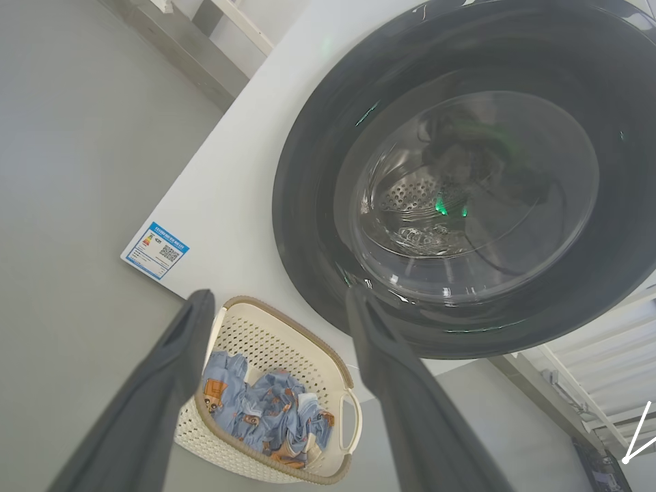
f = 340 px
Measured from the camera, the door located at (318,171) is 371 millimetres away.
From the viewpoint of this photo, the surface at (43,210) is 453 millimetres away.
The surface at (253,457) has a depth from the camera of 391 millimetres.
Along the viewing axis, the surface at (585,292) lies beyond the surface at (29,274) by 63 millimetres.
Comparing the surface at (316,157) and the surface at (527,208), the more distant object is the surface at (527,208).
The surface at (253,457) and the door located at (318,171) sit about 337 millimetres from each other.
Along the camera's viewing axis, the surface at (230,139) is 371 millimetres out.
